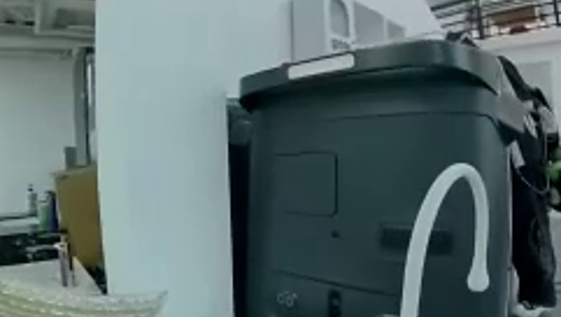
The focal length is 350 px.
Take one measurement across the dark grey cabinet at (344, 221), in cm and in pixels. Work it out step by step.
Actual size ≈ 52.8 cm
Endpoints: (244, 213), (509, 236)
Apparent size = √((509 − 244)² + (236 − 213)²) = 266 px
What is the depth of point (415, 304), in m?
0.298
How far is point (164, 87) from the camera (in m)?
0.666
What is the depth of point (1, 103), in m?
3.027
